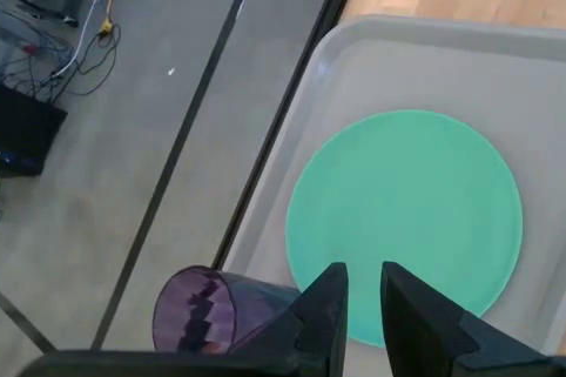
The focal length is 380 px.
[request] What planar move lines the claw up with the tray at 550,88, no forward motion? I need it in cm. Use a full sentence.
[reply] Lining up the fingers on the tray at 550,88 means moving them 21.2 cm to the right and 4.6 cm up.
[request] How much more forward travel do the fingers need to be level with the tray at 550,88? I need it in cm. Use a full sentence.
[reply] Along the gripper's pointing direction, the tray at 550,88 lies ahead of the fingertips by 29.8 cm.
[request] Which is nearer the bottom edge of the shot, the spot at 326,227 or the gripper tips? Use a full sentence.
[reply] The gripper tips are closer to the bottom edge than the spot at 326,227.
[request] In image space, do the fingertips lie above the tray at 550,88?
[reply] No.
